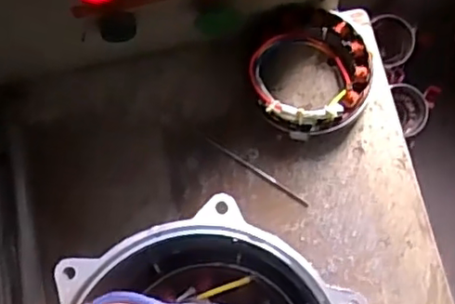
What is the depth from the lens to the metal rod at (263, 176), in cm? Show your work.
Edges: (206, 137), (308, 205)
Real size across the view ≈ 11.1 cm
Size in pixels = sqrt((308 - 206)^2 + (205 - 137)^2) = 123 px
Focal length ≈ 620 px
Depth = focal length * real size / size in pixels = 620 * 11.1 / 123 = 56.0 cm
